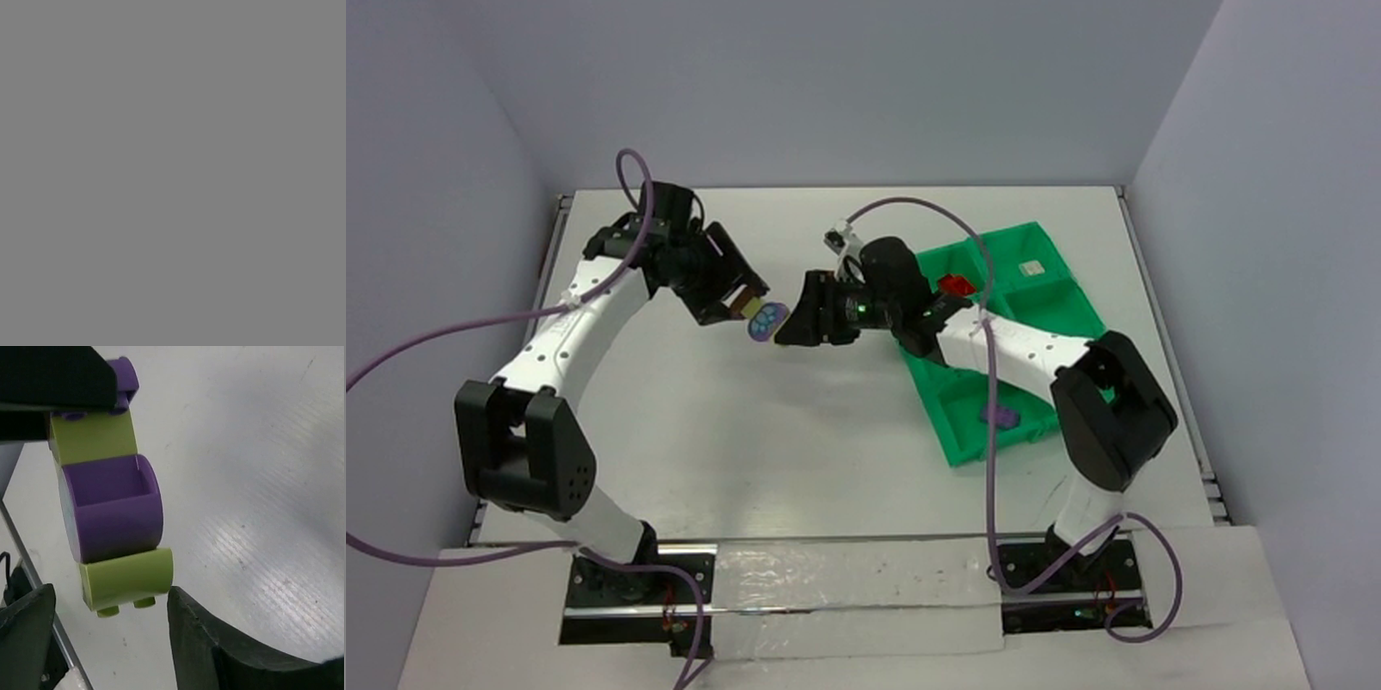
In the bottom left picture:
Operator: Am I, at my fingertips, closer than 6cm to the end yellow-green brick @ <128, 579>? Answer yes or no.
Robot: yes
